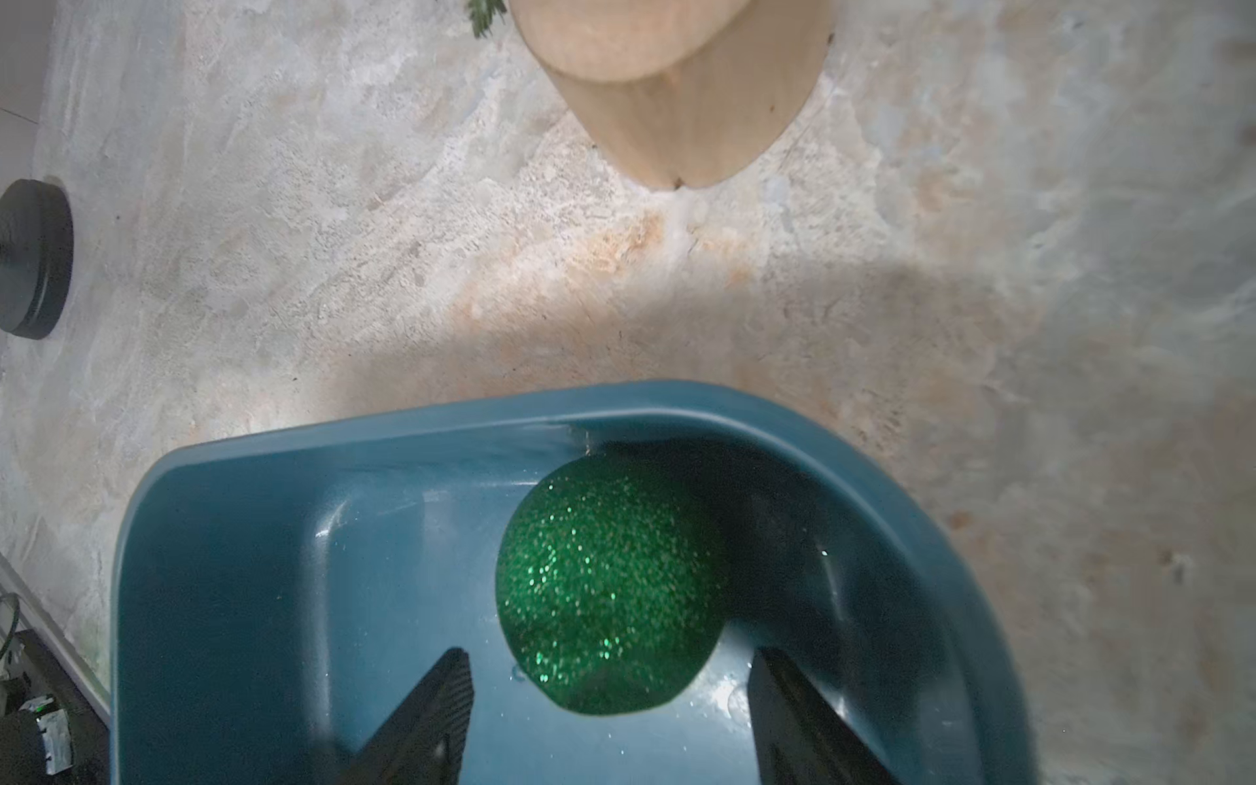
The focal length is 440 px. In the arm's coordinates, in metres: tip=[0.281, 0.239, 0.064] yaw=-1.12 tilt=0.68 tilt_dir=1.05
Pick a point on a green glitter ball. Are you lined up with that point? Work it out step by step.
Green glitter ball: at (605, 585)
Where the gripper would land if lowered vertically: (614, 663)
Offset right in the picture ≈ -0.002 m
Offset up in the picture ≈ 0.015 m
Picture right, in the arm's axes = (cos(yaw), sin(yaw)) = (cos(-1.12), sin(-1.12)) = (0.436, -0.900)
Picture up, in the arm's axes = (-sin(yaw), cos(yaw)) = (0.900, 0.436)
Move = offset right * picture right + offset up * picture up = -0.002 * (0.436, -0.900) + 0.015 * (0.900, 0.436) = (0.013, 0.008) m
Target = tip + move = (0.281, 0.239) + (0.013, 0.008) = (0.294, 0.247) m
Length of the move = sqrt(0.013^2 + 0.008^2) = 0.015 m
Lined up (within 0.02 m)? 0.015 < 0.02, so yes
